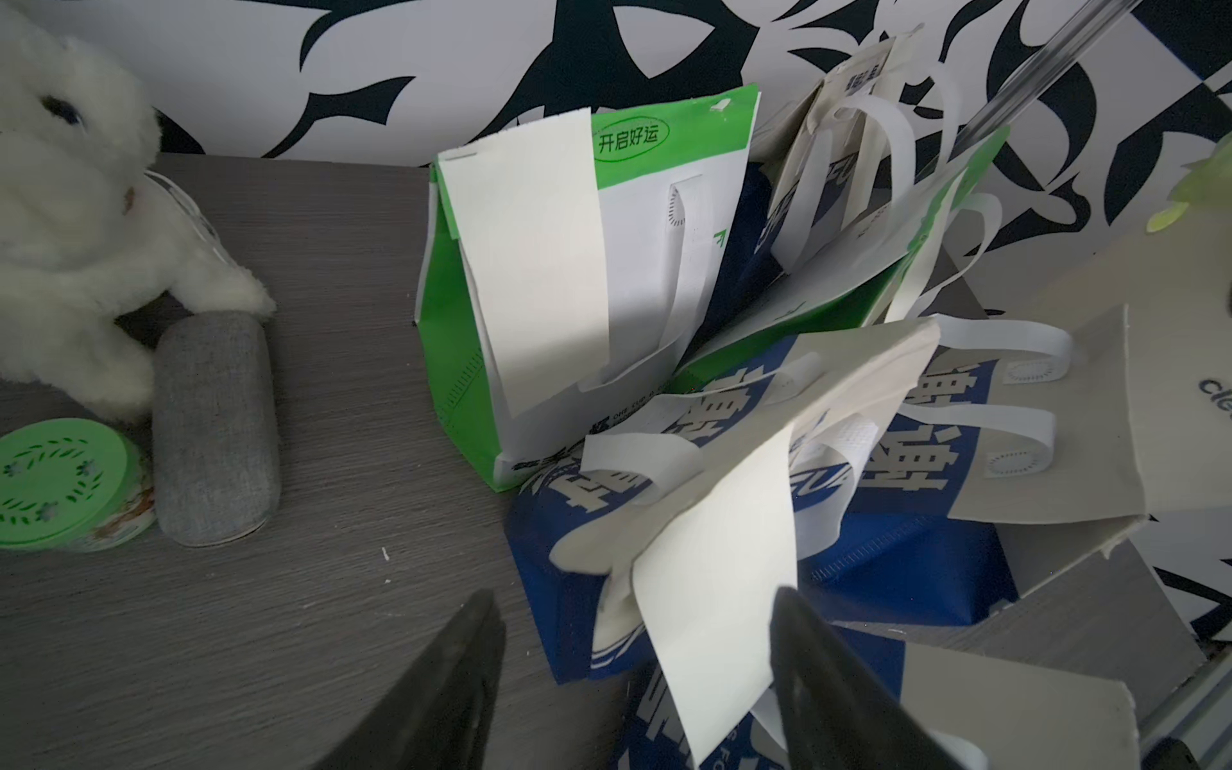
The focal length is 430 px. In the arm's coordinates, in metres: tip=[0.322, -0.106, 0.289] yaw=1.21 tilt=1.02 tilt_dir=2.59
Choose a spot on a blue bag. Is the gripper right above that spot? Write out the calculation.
Blue bag: pixel (901, 552)
Going straight down, the gripper lands at: (524, 632)
Offset right in the image ≈ 0.251 m
Offset up in the image ≈ 0.045 m
Image right, in the arm's axes = (cos(yaw), sin(yaw)) = (cos(1.21), sin(1.21)) = (0.353, 0.936)
Image up, in the arm's axes = (-sin(yaw), cos(yaw)) = (-0.936, 0.353)
Move = offset right × image right + offset up × image up = 0.251 × (0.353, 0.936) + 0.045 × (-0.936, 0.353) = (0.046, 0.251) m
Target = tip + move = (0.322, -0.106) + (0.046, 0.251) = (0.368, 0.145) m
Distance to move = √(0.046² + 0.251²) = 0.255 m
Lined up (within 0.02 m)? 0.255 ≥ 0.02, so no
